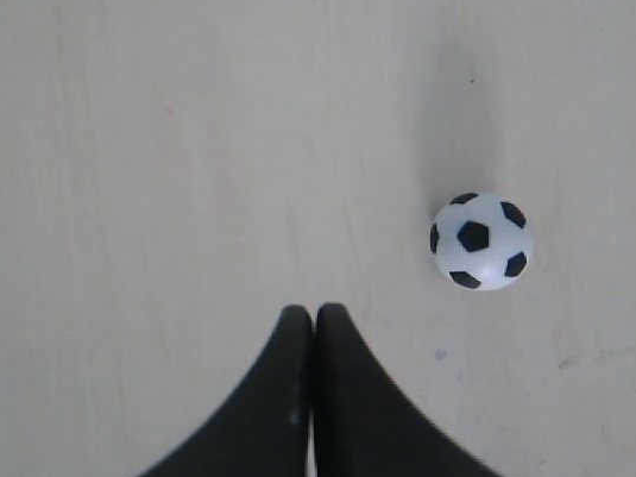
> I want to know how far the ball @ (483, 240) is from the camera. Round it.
The ball @ (483, 240) appears at a camera distance of 0.20 m.
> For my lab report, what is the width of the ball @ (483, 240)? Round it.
From the image, the width of the ball @ (483, 240) is estimated at 0.03 m.
